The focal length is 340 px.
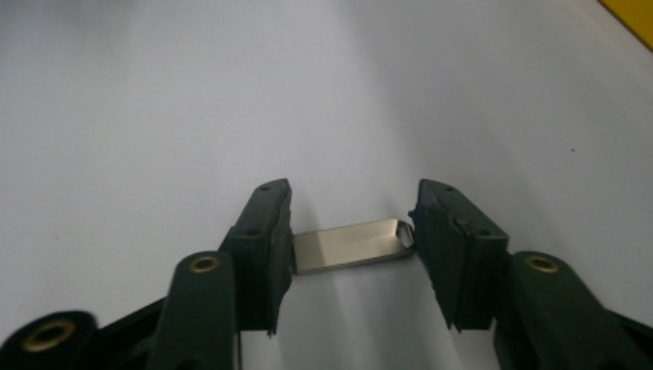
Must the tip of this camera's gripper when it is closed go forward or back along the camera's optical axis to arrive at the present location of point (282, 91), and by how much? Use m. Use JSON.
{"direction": "forward", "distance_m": 0.029}

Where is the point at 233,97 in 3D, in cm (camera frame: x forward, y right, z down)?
(13.9, -3.8, -3.6)

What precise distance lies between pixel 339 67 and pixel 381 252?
0.087 meters

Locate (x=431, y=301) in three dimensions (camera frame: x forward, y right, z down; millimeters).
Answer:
(100, 32, 35)

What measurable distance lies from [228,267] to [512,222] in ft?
0.314

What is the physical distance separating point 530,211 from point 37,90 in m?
0.199

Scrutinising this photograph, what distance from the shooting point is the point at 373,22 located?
165mm

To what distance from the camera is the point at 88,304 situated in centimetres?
9.8

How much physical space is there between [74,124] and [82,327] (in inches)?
4.34

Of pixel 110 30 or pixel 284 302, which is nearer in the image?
pixel 284 302

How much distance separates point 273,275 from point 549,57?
16.2 cm

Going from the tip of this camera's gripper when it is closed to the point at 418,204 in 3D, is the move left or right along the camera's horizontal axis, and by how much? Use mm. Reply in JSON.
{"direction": "right", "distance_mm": 19}

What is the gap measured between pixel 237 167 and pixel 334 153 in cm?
3.6

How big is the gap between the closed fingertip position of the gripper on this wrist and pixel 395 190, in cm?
1.7

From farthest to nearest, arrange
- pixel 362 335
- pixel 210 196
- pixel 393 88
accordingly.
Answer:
pixel 393 88 → pixel 210 196 → pixel 362 335

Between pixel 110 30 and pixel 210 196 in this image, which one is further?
pixel 110 30

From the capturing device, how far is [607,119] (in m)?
0.136

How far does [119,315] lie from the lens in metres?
0.096

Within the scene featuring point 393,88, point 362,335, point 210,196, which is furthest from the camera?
point 393,88

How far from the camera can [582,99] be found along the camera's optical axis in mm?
141

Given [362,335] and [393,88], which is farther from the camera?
[393,88]

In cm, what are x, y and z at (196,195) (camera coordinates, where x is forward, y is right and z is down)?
(11.6, -4.5, 0.4)

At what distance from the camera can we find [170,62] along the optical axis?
14.9cm

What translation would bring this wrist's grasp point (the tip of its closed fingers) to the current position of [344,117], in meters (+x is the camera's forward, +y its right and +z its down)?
(0.022, -0.001, -0.033)

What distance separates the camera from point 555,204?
4.57 inches

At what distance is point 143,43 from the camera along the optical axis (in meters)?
0.154

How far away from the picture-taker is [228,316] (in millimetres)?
50
